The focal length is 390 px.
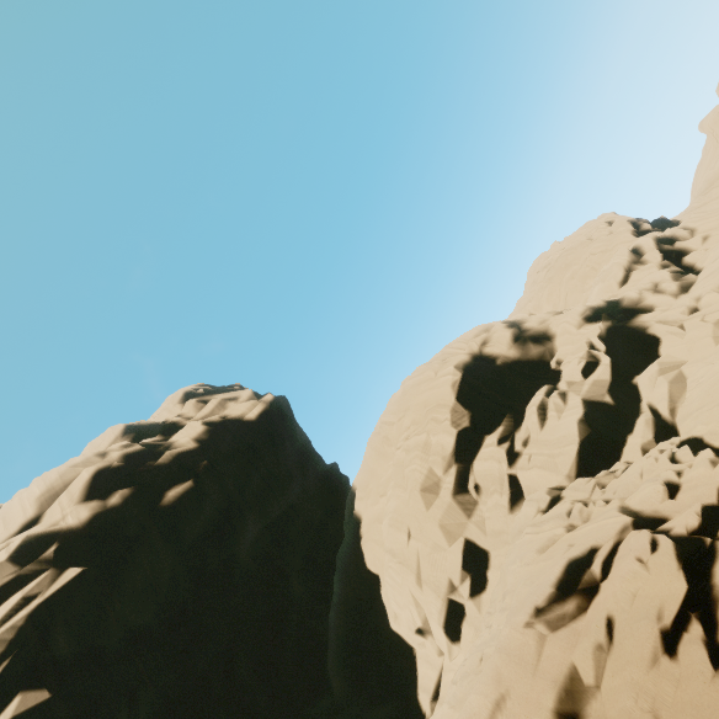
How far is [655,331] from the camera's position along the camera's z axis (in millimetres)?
20366

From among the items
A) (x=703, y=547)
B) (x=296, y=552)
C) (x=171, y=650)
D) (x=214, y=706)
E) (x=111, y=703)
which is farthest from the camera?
(x=296, y=552)

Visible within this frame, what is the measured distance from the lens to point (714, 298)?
67.2ft

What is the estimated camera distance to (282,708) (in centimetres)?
1778

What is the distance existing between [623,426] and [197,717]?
69.6 feet

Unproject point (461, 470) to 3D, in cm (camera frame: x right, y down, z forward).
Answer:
(425, 468, 1626)

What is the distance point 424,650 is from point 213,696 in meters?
9.89

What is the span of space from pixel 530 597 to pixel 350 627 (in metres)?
13.6

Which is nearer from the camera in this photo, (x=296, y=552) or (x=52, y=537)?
(x=52, y=537)

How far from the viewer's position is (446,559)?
1494cm

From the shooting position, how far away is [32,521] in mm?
23834

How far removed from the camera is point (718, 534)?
25.3ft

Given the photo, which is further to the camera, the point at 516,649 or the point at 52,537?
the point at 52,537

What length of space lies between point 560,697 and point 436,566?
308 inches

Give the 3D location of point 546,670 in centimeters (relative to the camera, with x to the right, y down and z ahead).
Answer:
(372, 620, 764)

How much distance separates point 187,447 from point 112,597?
10.9 metres

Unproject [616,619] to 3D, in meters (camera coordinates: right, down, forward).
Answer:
(4.96, 5.04, 7.43)

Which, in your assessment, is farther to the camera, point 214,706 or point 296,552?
point 296,552

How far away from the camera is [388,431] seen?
72.7 ft

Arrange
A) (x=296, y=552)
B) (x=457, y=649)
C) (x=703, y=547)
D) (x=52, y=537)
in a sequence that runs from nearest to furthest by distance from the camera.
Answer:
(x=703, y=547) < (x=457, y=649) < (x=52, y=537) < (x=296, y=552)

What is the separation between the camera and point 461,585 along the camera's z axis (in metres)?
14.3

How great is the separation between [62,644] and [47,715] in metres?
3.32

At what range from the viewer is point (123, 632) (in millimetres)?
18921
